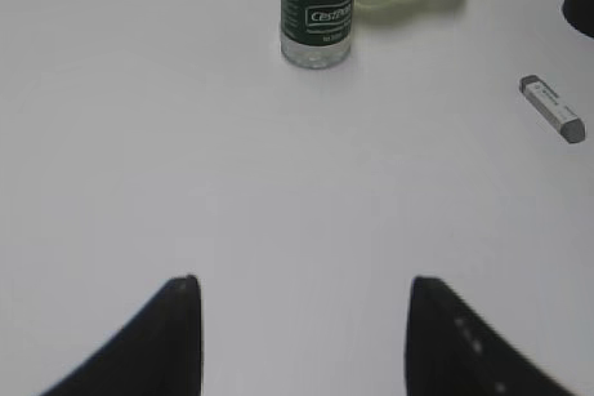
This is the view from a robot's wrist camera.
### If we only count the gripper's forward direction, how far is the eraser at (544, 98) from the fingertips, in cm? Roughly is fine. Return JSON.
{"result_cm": 37}

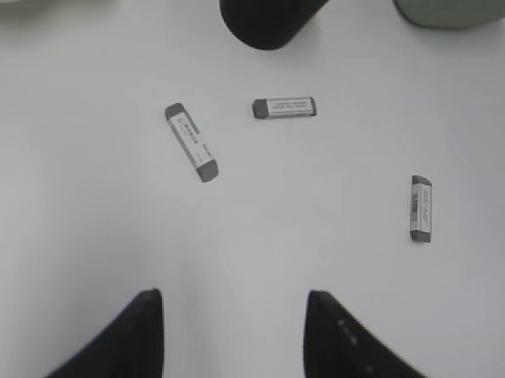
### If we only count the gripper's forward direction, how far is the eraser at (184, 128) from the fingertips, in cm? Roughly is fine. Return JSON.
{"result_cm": 25}

